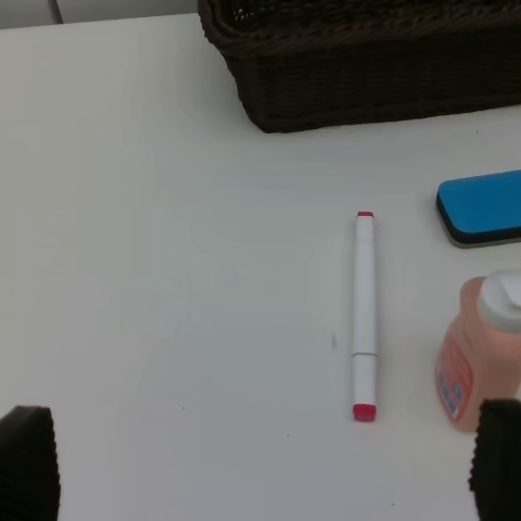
**Is the pink bottle at (493, 337)'s pixel x-coordinate less than half the image width?**
no

**Is the pink bottle at (493, 337) inside a full-height crop that spans from the image's left edge to the gripper?**
no

